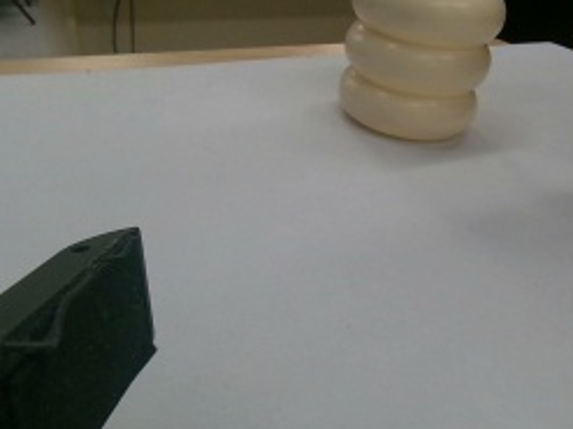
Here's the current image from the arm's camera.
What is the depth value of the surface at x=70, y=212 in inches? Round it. 10
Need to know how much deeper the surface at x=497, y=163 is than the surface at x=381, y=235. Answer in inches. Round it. 3
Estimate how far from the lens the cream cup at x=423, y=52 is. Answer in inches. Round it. 12
